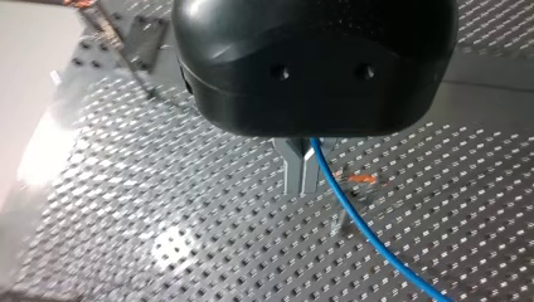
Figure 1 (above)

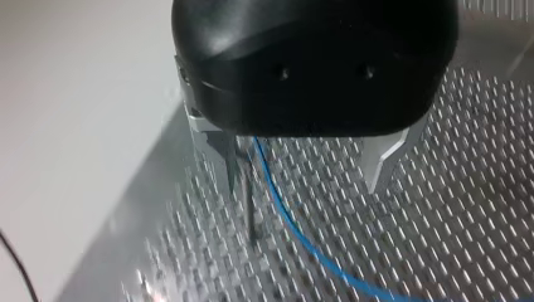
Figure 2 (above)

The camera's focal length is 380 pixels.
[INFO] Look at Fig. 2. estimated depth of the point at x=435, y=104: 44.7 centimeters
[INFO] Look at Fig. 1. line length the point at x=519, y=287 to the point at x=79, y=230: 49.2 centimeters
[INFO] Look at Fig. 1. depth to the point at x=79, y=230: 45.6 centimeters
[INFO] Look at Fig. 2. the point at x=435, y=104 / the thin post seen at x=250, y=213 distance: 25.3 centimeters
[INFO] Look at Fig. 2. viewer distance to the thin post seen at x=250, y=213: 36.6 centimeters
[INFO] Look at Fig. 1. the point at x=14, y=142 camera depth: 53.1 centimeters
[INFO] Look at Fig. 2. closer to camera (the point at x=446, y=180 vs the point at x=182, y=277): the point at x=182, y=277
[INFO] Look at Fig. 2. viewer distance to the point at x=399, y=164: 39.9 centimeters
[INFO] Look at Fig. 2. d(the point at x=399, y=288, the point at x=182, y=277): 18.8 centimeters
